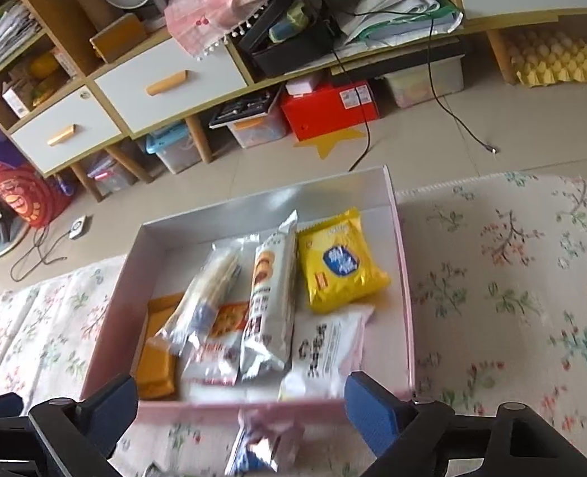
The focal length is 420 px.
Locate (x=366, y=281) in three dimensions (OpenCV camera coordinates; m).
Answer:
(0.053, 0.030, 0.297)

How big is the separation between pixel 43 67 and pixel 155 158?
0.490 meters

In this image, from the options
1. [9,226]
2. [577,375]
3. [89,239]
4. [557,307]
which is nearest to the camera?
[577,375]

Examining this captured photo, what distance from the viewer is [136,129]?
1086mm

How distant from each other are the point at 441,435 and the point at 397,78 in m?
1.018

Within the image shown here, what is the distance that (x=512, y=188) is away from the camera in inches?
13.19

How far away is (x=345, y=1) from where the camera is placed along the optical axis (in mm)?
909

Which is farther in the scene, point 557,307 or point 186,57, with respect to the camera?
point 186,57

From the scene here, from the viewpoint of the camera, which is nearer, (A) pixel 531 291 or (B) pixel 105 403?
(B) pixel 105 403

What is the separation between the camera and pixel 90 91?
987mm

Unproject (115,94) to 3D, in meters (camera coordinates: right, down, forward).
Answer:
(-0.462, -0.395, 0.998)

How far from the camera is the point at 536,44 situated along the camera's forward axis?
0.946m

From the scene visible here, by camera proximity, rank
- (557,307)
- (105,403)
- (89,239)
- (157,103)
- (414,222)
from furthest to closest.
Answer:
(89,239) > (157,103) > (414,222) > (557,307) > (105,403)

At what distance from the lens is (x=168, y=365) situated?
31.8 cm

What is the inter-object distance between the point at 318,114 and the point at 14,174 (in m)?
1.091

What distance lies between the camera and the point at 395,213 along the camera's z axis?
0.992ft

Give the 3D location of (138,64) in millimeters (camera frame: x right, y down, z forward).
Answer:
(-373, -447, 935)

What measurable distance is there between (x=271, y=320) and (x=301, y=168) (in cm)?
76.8

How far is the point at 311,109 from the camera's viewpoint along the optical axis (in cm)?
102.6

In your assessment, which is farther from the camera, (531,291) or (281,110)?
(281,110)

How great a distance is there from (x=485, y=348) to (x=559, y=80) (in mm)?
986

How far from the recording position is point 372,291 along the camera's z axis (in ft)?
0.984

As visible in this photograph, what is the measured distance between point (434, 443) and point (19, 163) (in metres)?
1.544
